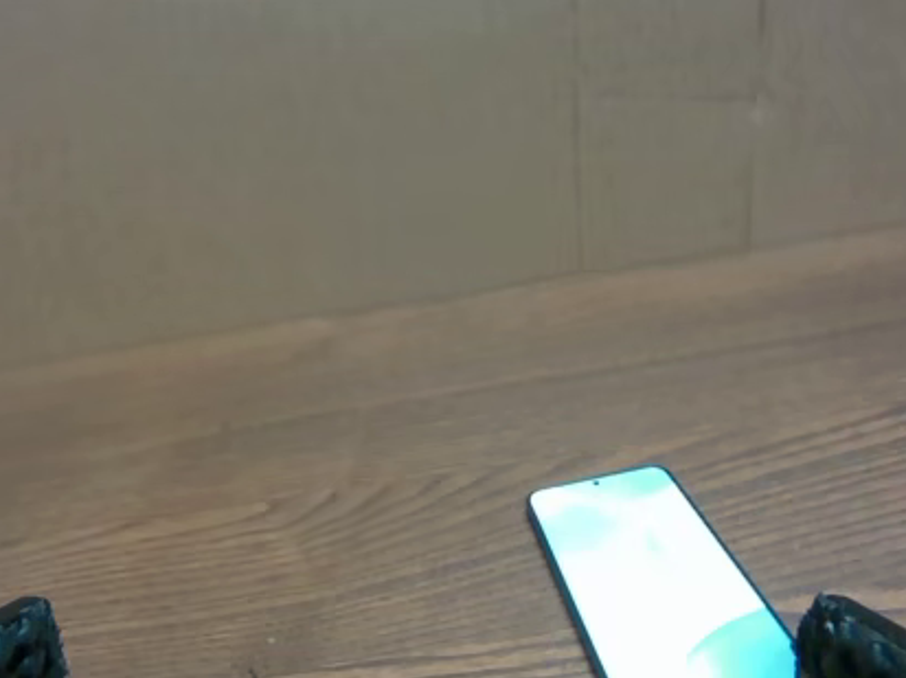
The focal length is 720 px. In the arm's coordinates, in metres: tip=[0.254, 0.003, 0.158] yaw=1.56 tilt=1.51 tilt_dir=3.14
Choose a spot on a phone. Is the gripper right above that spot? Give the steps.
Phone: at (685, 637)
Going straight down, the gripper lands: below the picture
Error right in the picture ≈ 0.091 m
Error up in the picture ≈ 0.128 m
Picture right, in the arm's axes = (cos(yaw), sin(yaw)) = (cos(1.56), sin(1.56)) = (0.011, 1.000)
Picture up, in the arm's axes = (-sin(yaw), cos(yaw)) = (-1.000, 0.011)
Move = error right × picture right + error up × picture up = 0.091 × (0.011, 1.000) + 0.128 × (-1.000, 0.011) = (-0.127, 0.092) m
Target = tip + move = (0.254, 0.003) + (-0.127, 0.092) = (0.127, 0.095) m
Distance to move = √((-0.127)² + 0.092²) = 0.157 m
Lined up (within 0.02 m)? 0.157 ≥ 0.02, so no
